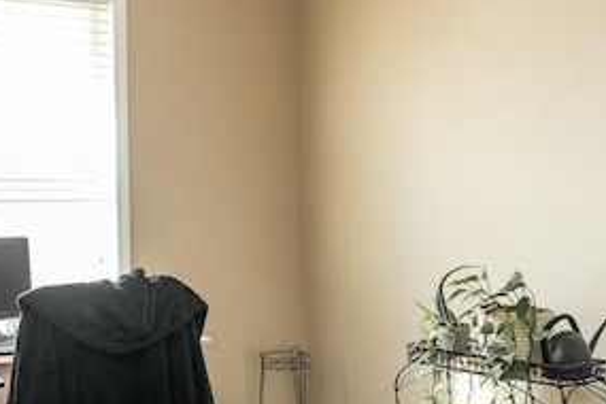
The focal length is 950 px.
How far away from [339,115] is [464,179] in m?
0.83

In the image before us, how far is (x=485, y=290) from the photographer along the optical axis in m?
3.76

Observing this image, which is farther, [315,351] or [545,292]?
[315,351]

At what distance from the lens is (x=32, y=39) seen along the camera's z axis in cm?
388

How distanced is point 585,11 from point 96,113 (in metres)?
1.97

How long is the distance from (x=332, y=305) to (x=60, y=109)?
61.8 inches

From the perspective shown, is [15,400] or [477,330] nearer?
[15,400]

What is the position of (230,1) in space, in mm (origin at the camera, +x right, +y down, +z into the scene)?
(-344, -944, 4508)

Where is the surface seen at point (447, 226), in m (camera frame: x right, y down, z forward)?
(0.58, 0.10, 3.99)

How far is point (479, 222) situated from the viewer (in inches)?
152

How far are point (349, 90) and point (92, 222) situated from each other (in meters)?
1.34

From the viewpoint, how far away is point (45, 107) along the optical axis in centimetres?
391

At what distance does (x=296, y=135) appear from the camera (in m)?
4.73

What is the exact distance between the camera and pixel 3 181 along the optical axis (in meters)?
3.77

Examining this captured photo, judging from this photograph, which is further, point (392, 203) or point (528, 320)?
point (392, 203)

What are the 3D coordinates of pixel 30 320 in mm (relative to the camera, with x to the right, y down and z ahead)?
(-763, 332, 2601)

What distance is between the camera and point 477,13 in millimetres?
3874

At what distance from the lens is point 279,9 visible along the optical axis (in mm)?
4688

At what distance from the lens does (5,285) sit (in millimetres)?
3497

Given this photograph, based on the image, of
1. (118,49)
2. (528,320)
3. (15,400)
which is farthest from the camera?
(118,49)

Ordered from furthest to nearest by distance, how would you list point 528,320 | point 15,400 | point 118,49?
point 118,49
point 528,320
point 15,400

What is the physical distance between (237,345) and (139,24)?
5.06 feet

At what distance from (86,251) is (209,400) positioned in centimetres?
132
